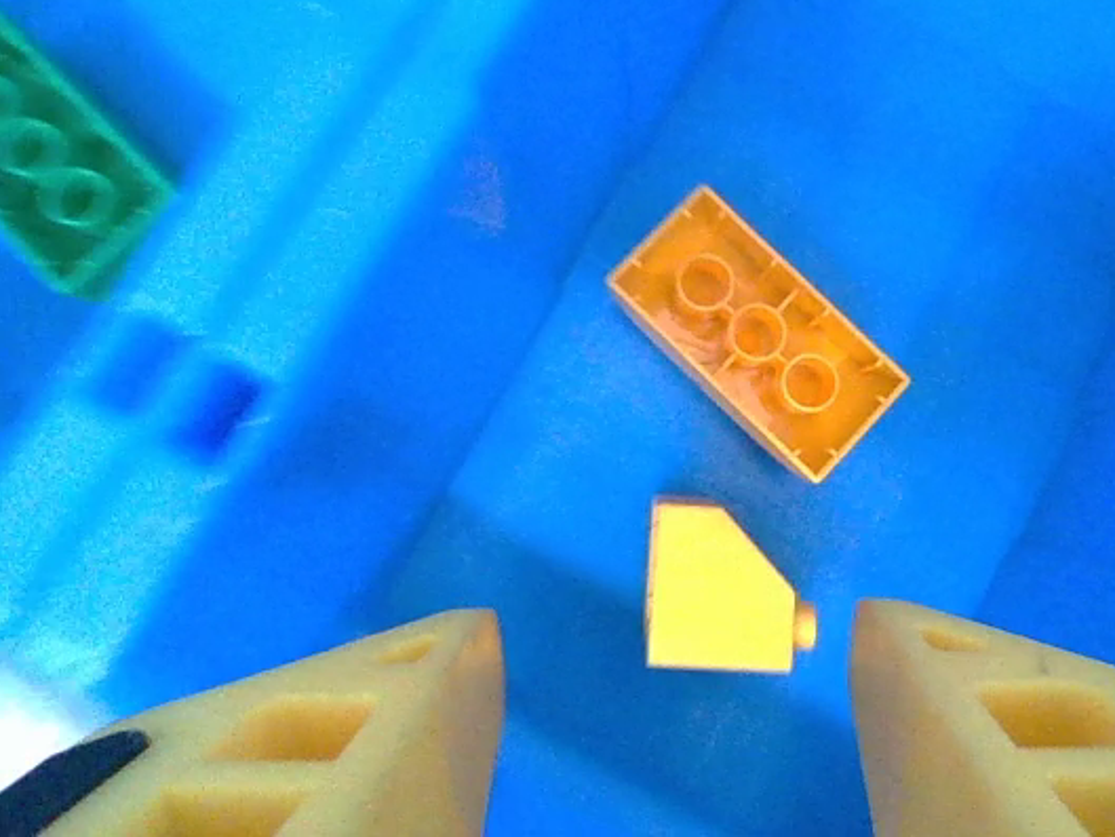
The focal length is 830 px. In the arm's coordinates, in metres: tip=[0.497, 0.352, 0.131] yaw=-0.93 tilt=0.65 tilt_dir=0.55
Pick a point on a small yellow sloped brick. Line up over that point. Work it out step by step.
Small yellow sloped brick: at (719, 589)
Where the gripper would land: (653, 584)
Error right in the picture ~ 0.013 m
Error up in the picture ~ -0.001 m
Picture right, in the arm's axes = (cos(yaw), sin(yaw)) = (cos(-0.93), sin(-0.93)) = (0.598, -0.802)
Picture up, in the arm's axes = (-sin(yaw), cos(yaw)) = (0.802, 0.598)
Move = error right * picture right + error up * picture up = 0.013 * (0.598, -0.802) + (-0.001) * (0.802, 0.598) = (0.007, -0.011) m
Goal = tip + move = (0.497, 0.352) + (0.007, -0.011) = (0.504, 0.341) m
Distance to move = sqrt(0.007**2 + (-0.011)**2) = 0.013 m
Lined up before the move (within 0.02 m)? 0.013 < 0.02, so yes
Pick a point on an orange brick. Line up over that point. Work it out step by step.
Orange brick: at (761, 332)
Where the gripper would land: (653, 584)
Error right in the picture ~ 0.026 m
Error up in the picture ~ 0.053 m
Picture right, in the arm's axes = (cos(yaw), sin(yaw)) = (cos(-0.93), sin(-0.93)) = (0.598, -0.802)
Picture up, in the arm's axes = (-sin(yaw), cos(yaw)) = (0.802, 0.598)
Move = error right * picture right + error up * picture up = 0.026 * (0.598, -0.802) + 0.053 * (0.802, 0.598) = (0.058, 0.011) m
Goal = tip + move = (0.497, 0.352) + (0.058, 0.011) = (0.555, 0.363) m
Distance to move = sqrt(0.058**2 + 0.011**2) = 0.059 m
Lined up before the move (within 0.02 m)? 0.059 >= 0.02, so no
